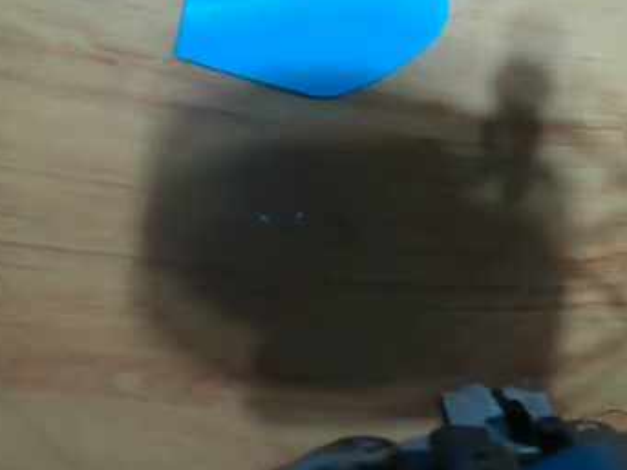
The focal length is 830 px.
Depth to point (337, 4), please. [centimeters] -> ~37 centimeters
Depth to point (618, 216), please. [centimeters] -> ~42 centimeters
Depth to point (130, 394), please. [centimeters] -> ~45 centimeters
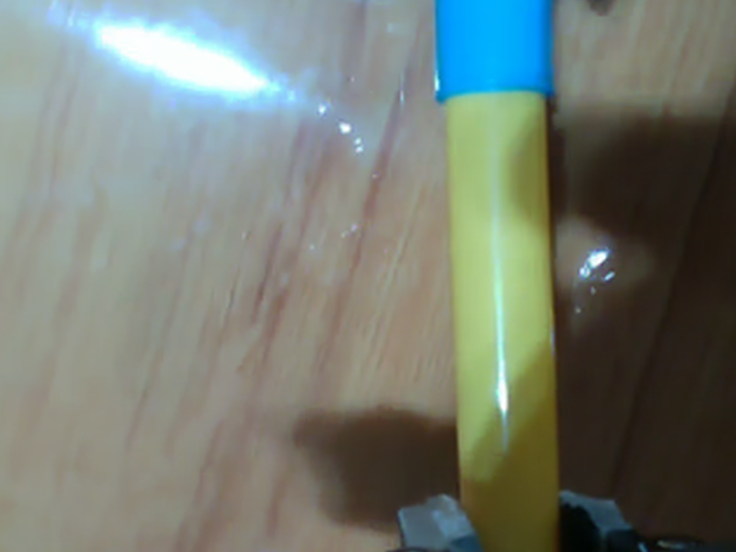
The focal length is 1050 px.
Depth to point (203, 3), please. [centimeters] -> ~26 centimeters
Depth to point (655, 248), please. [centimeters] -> ~27 centimeters
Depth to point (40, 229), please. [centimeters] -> ~27 centimeters
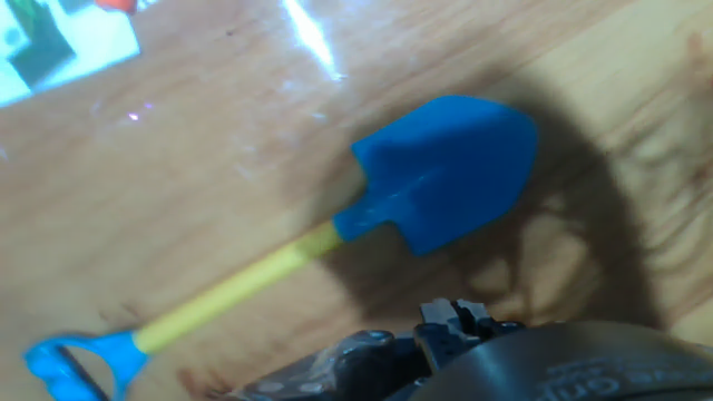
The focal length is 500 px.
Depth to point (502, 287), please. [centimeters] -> ~40 centimeters
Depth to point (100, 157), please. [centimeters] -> ~36 centimeters
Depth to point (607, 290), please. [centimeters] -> ~40 centimeters
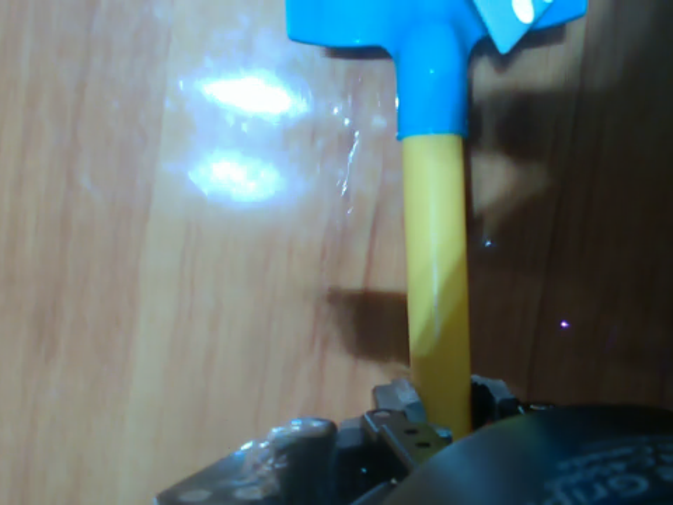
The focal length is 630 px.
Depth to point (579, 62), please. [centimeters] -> ~27 centimeters
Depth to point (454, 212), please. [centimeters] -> ~18 centimeters
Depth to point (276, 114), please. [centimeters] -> ~28 centimeters
